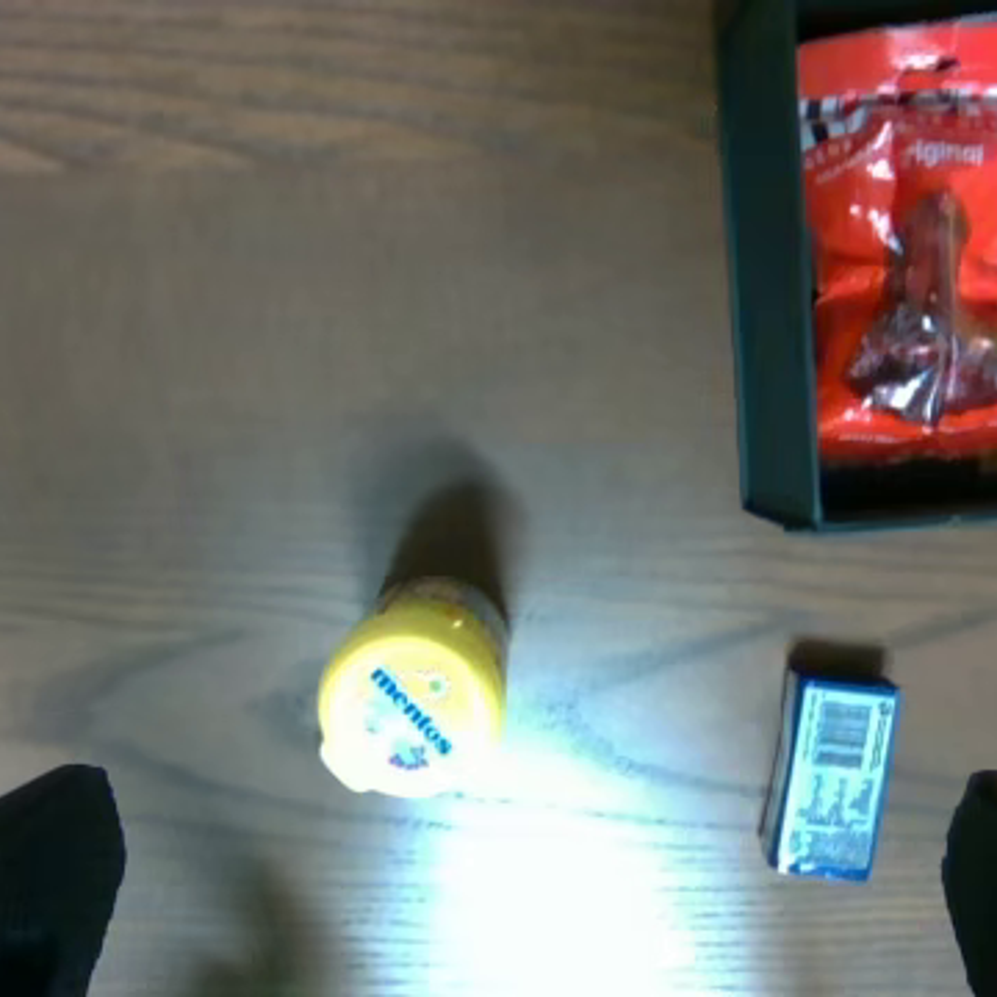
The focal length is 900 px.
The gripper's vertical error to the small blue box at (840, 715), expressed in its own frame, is 6 in down.
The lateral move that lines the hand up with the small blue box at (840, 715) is 5 in to the right.
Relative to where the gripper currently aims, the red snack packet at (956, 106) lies 6 in to the right and 2 in up.
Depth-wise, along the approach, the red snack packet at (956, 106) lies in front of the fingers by 10 in.
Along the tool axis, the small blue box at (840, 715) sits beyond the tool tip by 8 in.
